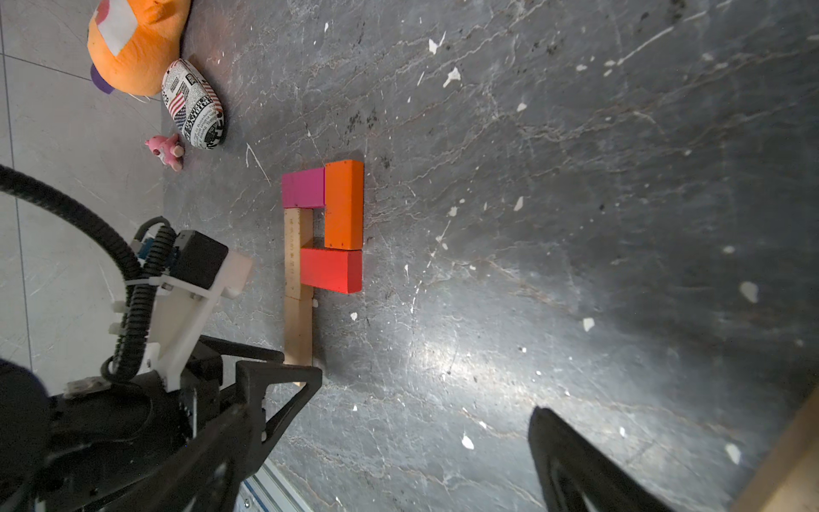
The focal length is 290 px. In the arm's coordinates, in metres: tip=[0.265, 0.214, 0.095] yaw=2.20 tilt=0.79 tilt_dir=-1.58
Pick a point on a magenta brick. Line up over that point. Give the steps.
Magenta brick: pixel (303, 185)
Going straight down, the gripper lands at: (491, 350)
Error right in the image ≈ -0.151 m
Error up in the image ≈ 0.101 m
Image right, in the arm's axes = (cos(yaw), sin(yaw)) = (cos(2.20), sin(2.20)) = (-0.589, 0.808)
Image up, in the arm's axes = (-sin(yaw), cos(yaw)) = (-0.808, -0.589)
Move = error right * image right + error up * image up = -0.151 * (-0.589, 0.808) + 0.101 * (-0.808, -0.589) = (0.007, -0.181) m
New position = tip + move = (0.265, 0.214) + (0.007, -0.181) = (0.272, 0.033) m
Distance to move = sqrt(0.007^2 + (-0.181)^2) = 0.181 m
Already lined up (within 0.02 m)? 0.181 >= 0.02, so no
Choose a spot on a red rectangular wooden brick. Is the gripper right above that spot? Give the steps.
Red rectangular wooden brick: pixel (331, 267)
Going straight down, the gripper lands at: (491, 350)
Error right in the image ≈ -0.119 m
Error up in the image ≈ 0.039 m
Image right, in the arm's axes = (cos(yaw), sin(yaw)) = (cos(2.20), sin(2.20)) = (-0.589, 0.808)
Image up, in the arm's axes = (-sin(yaw), cos(yaw)) = (-0.808, -0.589)
Move = error right * image right + error up * image up = -0.119 * (-0.589, 0.808) + 0.039 * (-0.808, -0.589) = (0.039, -0.119) m
New position = tip + move = (0.265, 0.214) + (0.039, -0.119) = (0.304, 0.095) m
Distance to move = sqrt(0.039^2 + (-0.119)^2) = 0.125 m
Lined up (within 0.02 m)? 0.125 >= 0.02, so no
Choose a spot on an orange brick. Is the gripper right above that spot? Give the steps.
Orange brick: pixel (342, 173)
Going straight down, the gripper lands at: (491, 350)
Error right in the image ≈ -0.102 m
Error up in the image ≈ 0.104 m
Image right, in the arm's axes = (cos(yaw), sin(yaw)) = (cos(2.20), sin(2.20)) = (-0.589, 0.808)
Image up, in the arm's axes = (-sin(yaw), cos(yaw)) = (-0.808, -0.589)
Move = error right * image right + error up * image up = -0.102 * (-0.589, 0.808) + 0.104 * (-0.808, -0.589) = (-0.024, -0.144) m
New position = tip + move = (0.265, 0.214) + (-0.024, -0.144) = (0.241, 0.070) m
Distance to move = sqrt((-0.024)^2 + (-0.144)^2) = 0.146 m
Lined up (within 0.02 m)? 0.146 >= 0.02, so no
